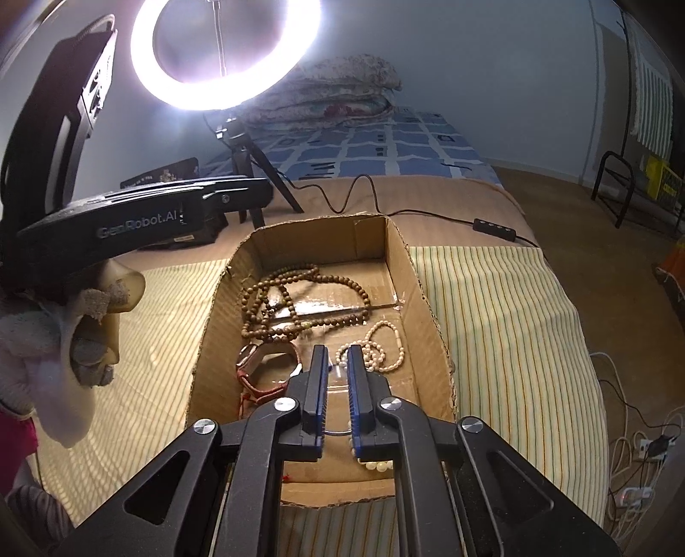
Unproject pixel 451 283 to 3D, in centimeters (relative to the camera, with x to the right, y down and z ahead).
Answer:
(12.9, -0.2, 27.8)

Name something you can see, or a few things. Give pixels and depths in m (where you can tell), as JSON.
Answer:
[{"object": "watch", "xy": [256, 364], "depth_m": 0.223}, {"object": "shallow cardboard box", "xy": [397, 274], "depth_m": 0.264}, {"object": "lit ring lamp", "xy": [226, 51]}, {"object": "brown bead string", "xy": [299, 300]}, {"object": "cream bead bracelet", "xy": [380, 347]}, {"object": "small tripod", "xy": [245, 158], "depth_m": 0.323}]

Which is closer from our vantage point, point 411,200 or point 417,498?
point 417,498

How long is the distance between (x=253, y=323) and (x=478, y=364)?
0.733ft

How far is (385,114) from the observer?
0.91 m

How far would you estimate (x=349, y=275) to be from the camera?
0.30m

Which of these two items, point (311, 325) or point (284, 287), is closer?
point (311, 325)

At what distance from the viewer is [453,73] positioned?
1005 millimetres

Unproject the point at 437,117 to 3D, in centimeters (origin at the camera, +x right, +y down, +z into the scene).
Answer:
(50.8, -84.8, 107.0)

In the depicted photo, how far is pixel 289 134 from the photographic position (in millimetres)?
976

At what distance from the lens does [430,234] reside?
0.35 m

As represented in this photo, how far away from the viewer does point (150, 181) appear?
37.1 cm

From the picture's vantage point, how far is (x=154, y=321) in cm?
29.8

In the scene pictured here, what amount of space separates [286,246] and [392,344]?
166mm

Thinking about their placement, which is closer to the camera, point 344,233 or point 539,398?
point 539,398

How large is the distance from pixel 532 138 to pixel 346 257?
1.71 metres

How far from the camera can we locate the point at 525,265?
11.03 inches

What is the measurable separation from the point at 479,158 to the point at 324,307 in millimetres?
654
